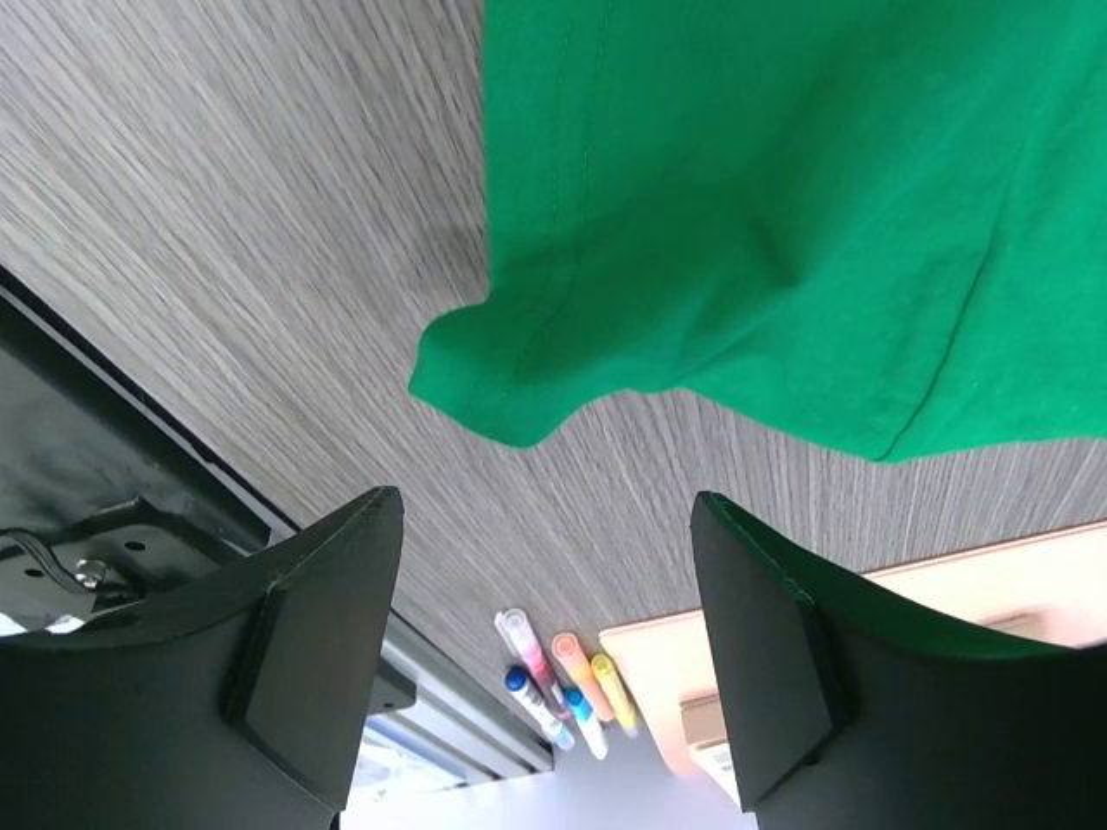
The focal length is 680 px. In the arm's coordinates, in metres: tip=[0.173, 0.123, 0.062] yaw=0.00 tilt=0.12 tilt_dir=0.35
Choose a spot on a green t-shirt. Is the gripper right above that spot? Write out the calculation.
Green t-shirt: pixel (817, 215)
Where the gripper would land: (537, 448)
Offset right in the image ≈ 0.062 m
Offset up in the image ≈ 0.046 m
Image right, in the arm's axes = (cos(yaw), sin(yaw)) = (cos(0.00), sin(0.00)) = (1.000, 0.000)
Image up, in the arm's axes = (-sin(yaw), cos(yaw)) = (0.000, 1.000)
Move = offset right × image right + offset up × image up = 0.062 × (1.000, 0.000) + 0.046 × (0.000, 1.000) = (0.062, 0.046) m
Goal = tip + move = (0.173, 0.123) + (0.062, 0.046) = (0.235, 0.169) m
Length of the move = √(0.062² + 0.046²) = 0.077 m
Lined up (within 0.02 m)? 0.077 ≥ 0.02, so no
